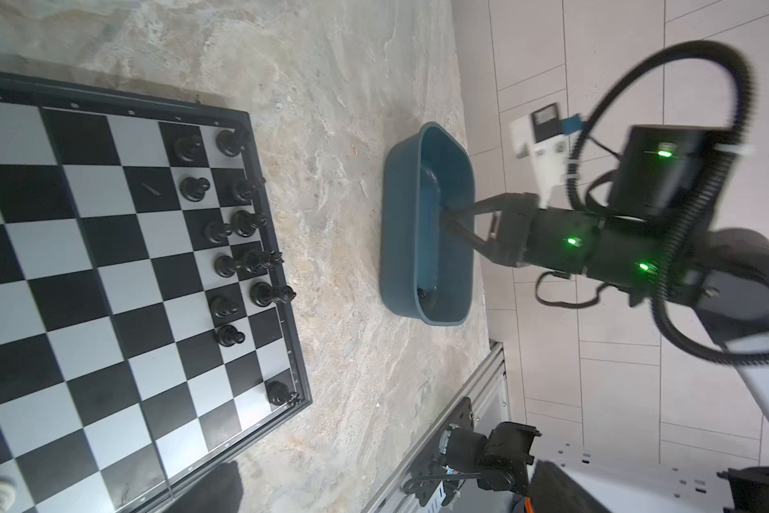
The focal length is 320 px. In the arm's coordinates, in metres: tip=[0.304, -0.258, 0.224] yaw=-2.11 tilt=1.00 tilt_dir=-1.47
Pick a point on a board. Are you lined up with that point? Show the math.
Board: at (112, 399)
Where the gripper would land, going straight down: (156, 390)
Offset right in the image ≈ -0.024 m
Offset up in the image ≈ -0.001 m
Image right, in the arm's axes = (cos(yaw), sin(yaw)) = (cos(-2.11), sin(-2.11)) = (-0.513, -0.858)
Image up, in the arm's axes = (-sin(yaw), cos(yaw)) = (0.858, -0.513)
Move = offset right × image right + offset up × image up = -0.024 × (-0.513, -0.858) + (-0.001) × (0.858, -0.513) = (0.011, 0.021) m
Goal = tip + move = (0.304, -0.258) + (0.011, 0.021) = (0.315, -0.237) m
Length of the move = √(0.011² + 0.021²) = 0.024 m
Lined up (within 0.02 m)? 0.024 ≥ 0.02, so no
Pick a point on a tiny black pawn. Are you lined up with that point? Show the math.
Tiny black pawn: at (194, 187)
Where the gripper would land, going straight down: (156, 390)
Offset right in the image ≈ 0.013 m
Offset up in the image ≈ 0.130 m
Image right, in the arm's axes = (cos(yaw), sin(yaw)) = (cos(-2.11), sin(-2.11)) = (-0.513, -0.858)
Image up, in the arm's axes = (-sin(yaw), cos(yaw)) = (0.858, -0.513)
Move = offset right × image right + offset up × image up = 0.013 × (-0.513, -0.858) + 0.130 × (0.858, -0.513) = (0.105, -0.078) m
Goal = tip + move = (0.304, -0.258) + (0.105, -0.078) = (0.409, -0.336) m
Length of the move = √(0.105² + (-0.078)²) = 0.131 m
Lined up (within 0.02 m)? 0.131 ≥ 0.02, so no
